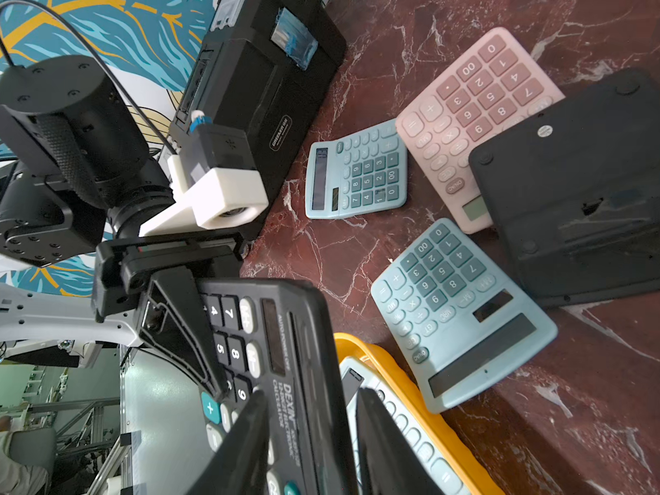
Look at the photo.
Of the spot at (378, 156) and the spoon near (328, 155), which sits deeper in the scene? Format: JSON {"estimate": null}
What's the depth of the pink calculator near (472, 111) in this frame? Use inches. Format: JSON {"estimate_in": 10.9}
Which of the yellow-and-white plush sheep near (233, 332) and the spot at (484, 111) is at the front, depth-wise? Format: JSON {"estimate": null}
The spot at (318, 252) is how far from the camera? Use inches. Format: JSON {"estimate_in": 17.3}
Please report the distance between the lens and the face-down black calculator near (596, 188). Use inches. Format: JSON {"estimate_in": 8.4}
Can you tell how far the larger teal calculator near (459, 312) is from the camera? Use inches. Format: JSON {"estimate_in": 10.5}
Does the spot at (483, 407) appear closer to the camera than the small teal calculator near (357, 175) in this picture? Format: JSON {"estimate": true}
